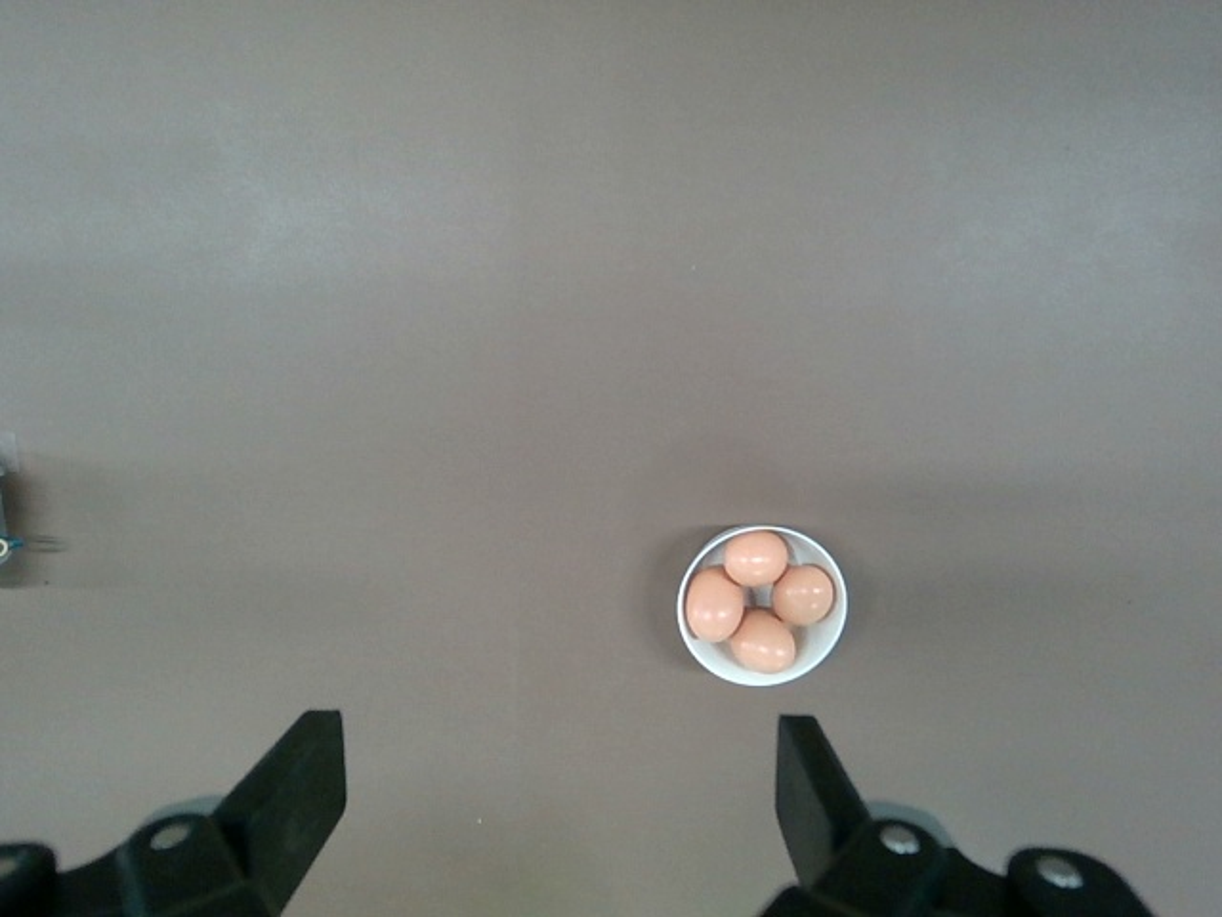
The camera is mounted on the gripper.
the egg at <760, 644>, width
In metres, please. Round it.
About 0.04 metres.
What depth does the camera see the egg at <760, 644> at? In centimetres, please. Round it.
It's roughly 51 centimetres from the lens.
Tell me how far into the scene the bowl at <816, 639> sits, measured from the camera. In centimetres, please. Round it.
53 centimetres or so.
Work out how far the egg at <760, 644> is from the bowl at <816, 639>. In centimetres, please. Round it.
About 5 centimetres.
